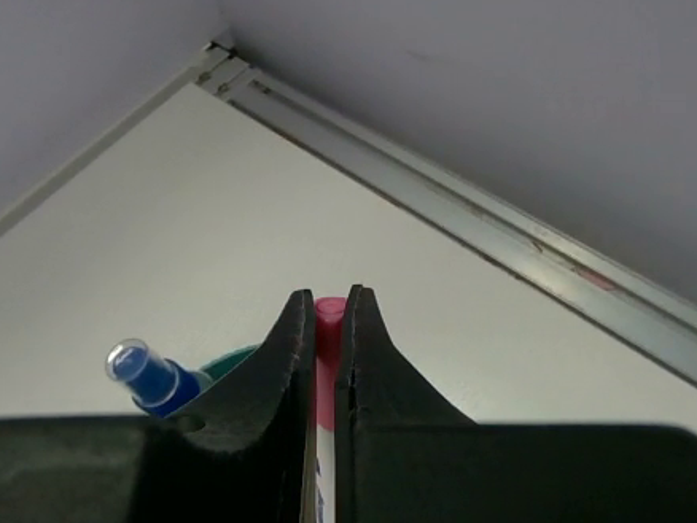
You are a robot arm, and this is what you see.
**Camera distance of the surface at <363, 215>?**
44.2 cm

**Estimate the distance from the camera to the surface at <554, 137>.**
37.6 cm

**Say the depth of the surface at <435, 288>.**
39.9 cm

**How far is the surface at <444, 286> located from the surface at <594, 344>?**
9.4 cm

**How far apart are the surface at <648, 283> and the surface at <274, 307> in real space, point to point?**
23.6 cm

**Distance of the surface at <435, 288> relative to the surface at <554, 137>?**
11.8 cm

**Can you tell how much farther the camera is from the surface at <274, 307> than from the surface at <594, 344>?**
5.8 cm

